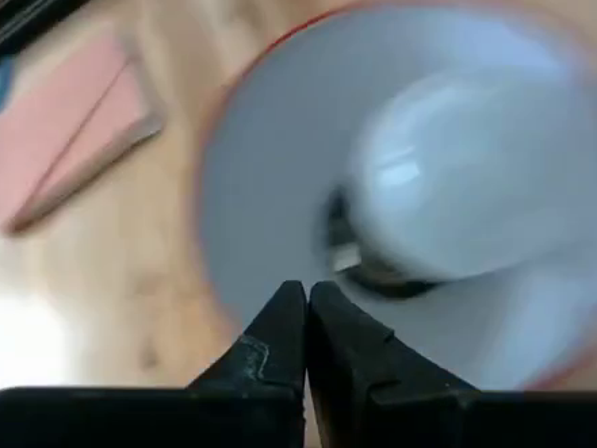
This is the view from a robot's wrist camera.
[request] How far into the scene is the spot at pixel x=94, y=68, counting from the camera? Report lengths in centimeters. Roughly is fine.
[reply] I'd say 38 centimeters.
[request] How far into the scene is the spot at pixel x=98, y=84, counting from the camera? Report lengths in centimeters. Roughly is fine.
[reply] I'd say 37 centimeters.
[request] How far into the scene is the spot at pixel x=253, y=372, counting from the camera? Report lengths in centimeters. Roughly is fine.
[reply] I'd say 6 centimeters.
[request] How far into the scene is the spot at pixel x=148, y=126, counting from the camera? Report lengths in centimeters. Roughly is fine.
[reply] I'd say 34 centimeters.
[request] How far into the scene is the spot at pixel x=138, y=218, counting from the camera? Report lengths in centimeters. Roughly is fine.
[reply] I'd say 32 centimeters.
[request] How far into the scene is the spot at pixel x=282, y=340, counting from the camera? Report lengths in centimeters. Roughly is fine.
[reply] I'd say 7 centimeters.
